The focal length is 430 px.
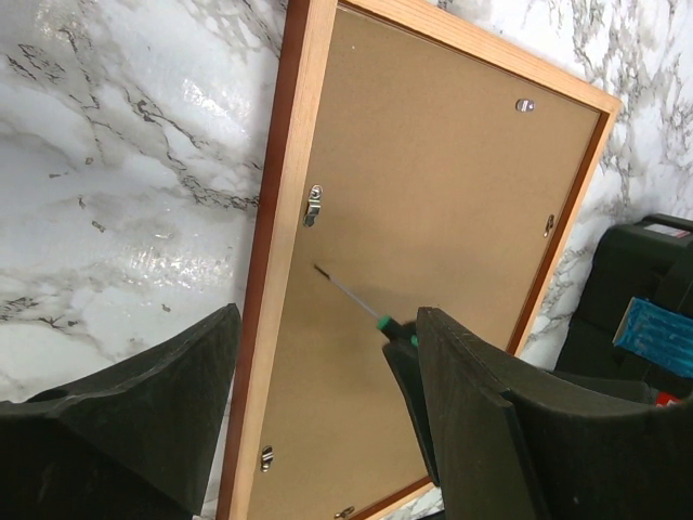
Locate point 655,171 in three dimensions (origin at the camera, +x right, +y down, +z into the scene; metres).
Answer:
(0.404, -0.123, 0.552)

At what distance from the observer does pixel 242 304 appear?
0.244 m

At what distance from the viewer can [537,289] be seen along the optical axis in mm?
439

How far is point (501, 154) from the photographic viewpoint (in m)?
0.318

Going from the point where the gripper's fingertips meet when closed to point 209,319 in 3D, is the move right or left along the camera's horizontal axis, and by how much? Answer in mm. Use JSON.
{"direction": "left", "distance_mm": 36}

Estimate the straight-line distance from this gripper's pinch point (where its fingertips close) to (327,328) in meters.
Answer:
0.135

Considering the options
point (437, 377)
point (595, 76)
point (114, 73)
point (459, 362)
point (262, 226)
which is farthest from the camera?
point (595, 76)

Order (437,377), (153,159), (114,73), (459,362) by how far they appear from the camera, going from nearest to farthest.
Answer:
(459,362) → (437,377) → (114,73) → (153,159)

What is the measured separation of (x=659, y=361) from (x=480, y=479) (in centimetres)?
51.3

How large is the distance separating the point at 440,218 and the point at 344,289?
0.292 ft

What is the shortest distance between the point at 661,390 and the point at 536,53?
0.414 m

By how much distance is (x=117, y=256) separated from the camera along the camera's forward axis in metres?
0.192

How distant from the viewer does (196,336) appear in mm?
111

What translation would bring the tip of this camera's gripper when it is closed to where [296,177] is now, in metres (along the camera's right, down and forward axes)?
(-0.020, -0.062, 0.060)

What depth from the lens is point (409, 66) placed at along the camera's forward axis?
9.24 inches

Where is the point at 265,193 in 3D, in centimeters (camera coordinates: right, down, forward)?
(-4.3, -3.7, 21.8)

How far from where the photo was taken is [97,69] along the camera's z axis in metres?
0.160

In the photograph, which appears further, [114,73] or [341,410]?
[341,410]

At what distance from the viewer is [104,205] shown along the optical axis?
18.0 cm

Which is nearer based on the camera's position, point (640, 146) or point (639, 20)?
point (639, 20)

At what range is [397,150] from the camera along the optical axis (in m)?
0.255

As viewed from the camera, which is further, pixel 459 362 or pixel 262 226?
pixel 262 226

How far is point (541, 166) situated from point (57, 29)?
1.116ft

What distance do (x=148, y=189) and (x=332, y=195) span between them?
9.5 cm

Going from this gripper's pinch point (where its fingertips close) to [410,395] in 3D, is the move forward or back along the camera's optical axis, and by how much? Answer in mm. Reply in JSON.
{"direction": "forward", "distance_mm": 76}

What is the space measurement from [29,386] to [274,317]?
0.117 meters

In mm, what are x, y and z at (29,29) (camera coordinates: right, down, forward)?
(-110, -81, 145)
